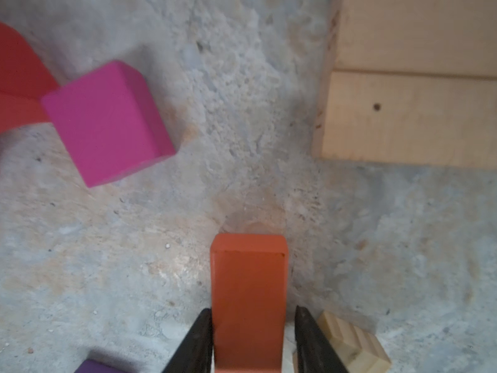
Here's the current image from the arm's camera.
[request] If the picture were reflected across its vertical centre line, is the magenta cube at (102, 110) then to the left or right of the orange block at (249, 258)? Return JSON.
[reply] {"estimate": "right"}
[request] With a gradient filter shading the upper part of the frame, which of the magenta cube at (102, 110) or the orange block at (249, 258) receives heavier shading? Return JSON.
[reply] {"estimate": "the magenta cube"}
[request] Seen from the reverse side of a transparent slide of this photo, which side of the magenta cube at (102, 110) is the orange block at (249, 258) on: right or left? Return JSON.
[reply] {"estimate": "left"}
